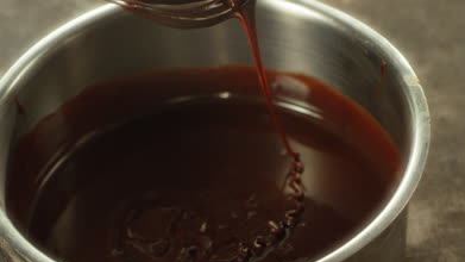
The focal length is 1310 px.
Question: Can you tell how far the melted chocolate @ <196, 178> is from the camera, in centimeters?
Answer: Approximately 50.0 cm

